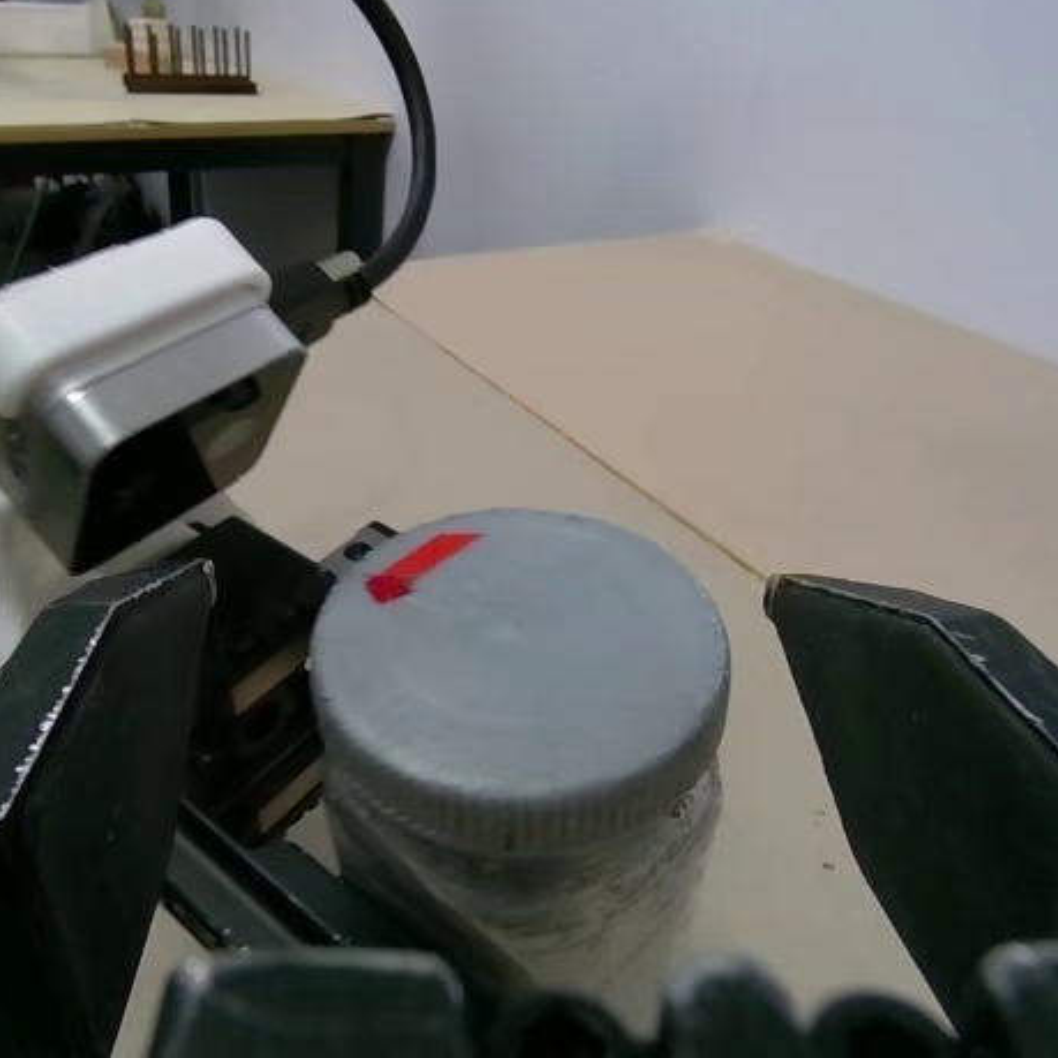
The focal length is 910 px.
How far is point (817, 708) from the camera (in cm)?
9.5
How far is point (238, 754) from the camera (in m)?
0.154
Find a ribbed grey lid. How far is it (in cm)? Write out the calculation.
Position in the image: (524, 664)
Endpoints: (314, 695), (730, 665)
Size in the image = √((730 - 314)² + (695 - 665)²) = 417 px
Actual size ≈ 4.7 cm
Distance from the camera = focal length · actual size / size in the image = 910 · 4.7 / 417 = 10.3 cm
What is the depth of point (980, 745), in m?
0.069
